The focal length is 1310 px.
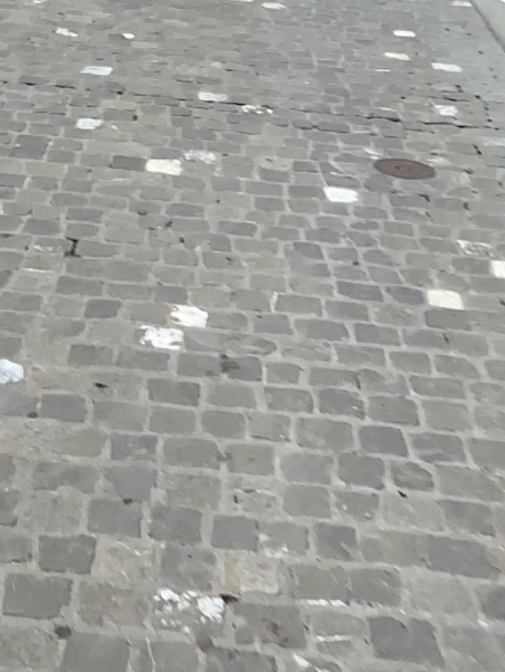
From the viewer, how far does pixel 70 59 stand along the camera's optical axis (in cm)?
449

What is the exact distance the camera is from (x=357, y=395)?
2592mm

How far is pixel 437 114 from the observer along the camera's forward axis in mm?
4416

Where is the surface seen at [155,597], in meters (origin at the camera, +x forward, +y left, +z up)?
(1.96, 0.14, -0.39)

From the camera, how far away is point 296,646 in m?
1.90

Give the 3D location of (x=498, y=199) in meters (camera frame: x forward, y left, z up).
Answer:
(3.69, -0.68, 0.38)

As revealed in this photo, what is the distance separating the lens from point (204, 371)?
8.57ft

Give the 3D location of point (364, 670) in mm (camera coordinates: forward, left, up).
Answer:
(1874, -154, -466)

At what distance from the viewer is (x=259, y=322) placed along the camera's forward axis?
9.29 ft

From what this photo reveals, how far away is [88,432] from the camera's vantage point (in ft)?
7.75

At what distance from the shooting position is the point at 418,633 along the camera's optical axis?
1966 millimetres

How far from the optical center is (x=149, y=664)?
6.00 feet
